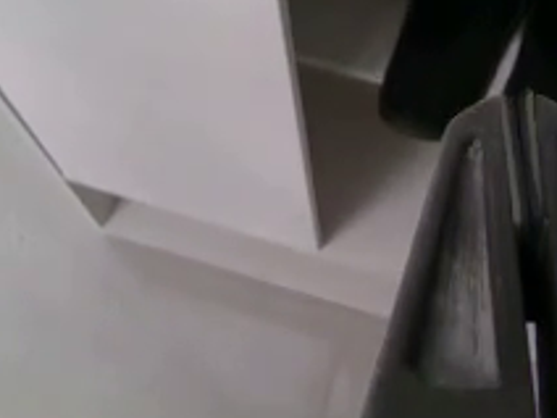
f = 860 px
Point (327, 43) is at a depth of 66 centimetres.
The distance between the camera and point (348, 322) comes out to 94 centimetres.
The camera is separated from point (17, 348) by 97 centimetres.
